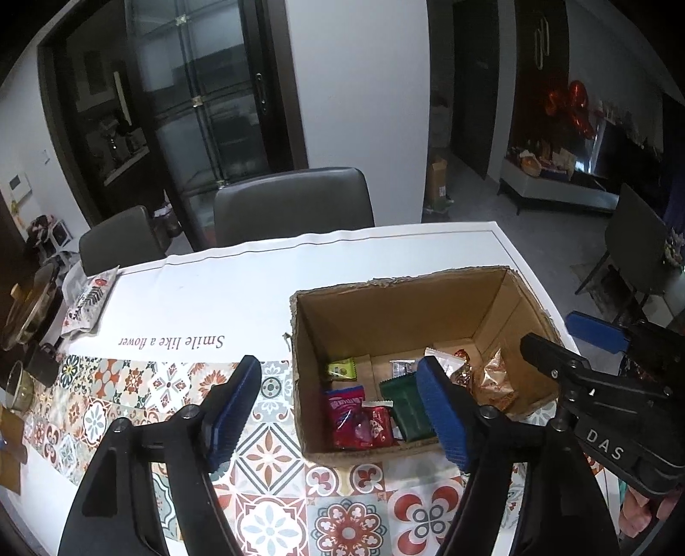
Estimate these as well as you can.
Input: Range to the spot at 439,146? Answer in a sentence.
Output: The distance between the lens and the spot at 439,146 is 3032 mm.
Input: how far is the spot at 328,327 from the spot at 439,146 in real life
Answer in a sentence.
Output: In the real scene, the spot at 439,146 and the spot at 328,327 are separated by 3534 mm, point to point.
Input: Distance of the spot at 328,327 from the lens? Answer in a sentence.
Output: The spot at 328,327 sits 281 mm from the camera.
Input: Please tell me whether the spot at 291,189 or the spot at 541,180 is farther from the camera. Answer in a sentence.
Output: Seen from the camera, of the spot at 291,189 and the spot at 541,180 the further one is the spot at 541,180.
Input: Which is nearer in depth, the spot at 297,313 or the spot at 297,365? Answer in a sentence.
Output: Of the two, the spot at 297,313 and the spot at 297,365, the one nearest the camera is the spot at 297,365.
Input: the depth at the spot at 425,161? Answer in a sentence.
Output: The image puts the spot at 425,161 at a depth of 1223 mm.
